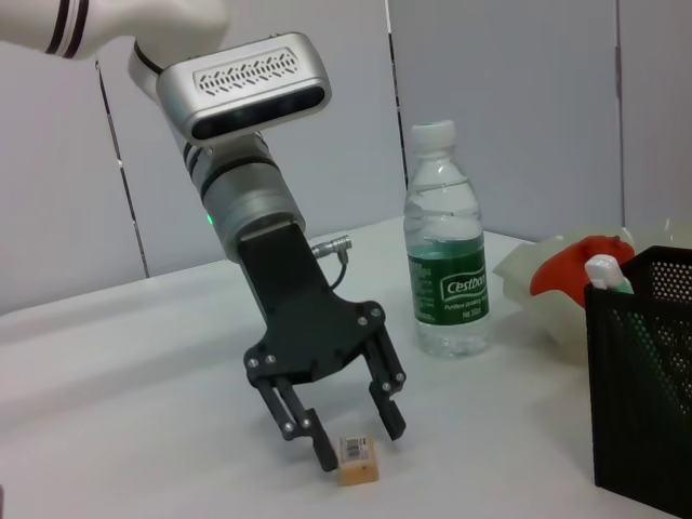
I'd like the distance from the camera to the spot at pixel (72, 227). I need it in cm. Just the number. 85.5
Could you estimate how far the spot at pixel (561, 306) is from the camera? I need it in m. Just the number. 0.447
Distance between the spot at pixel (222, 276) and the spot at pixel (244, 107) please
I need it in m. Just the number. 0.521
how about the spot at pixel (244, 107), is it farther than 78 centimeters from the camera no
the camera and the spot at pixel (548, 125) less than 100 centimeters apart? yes
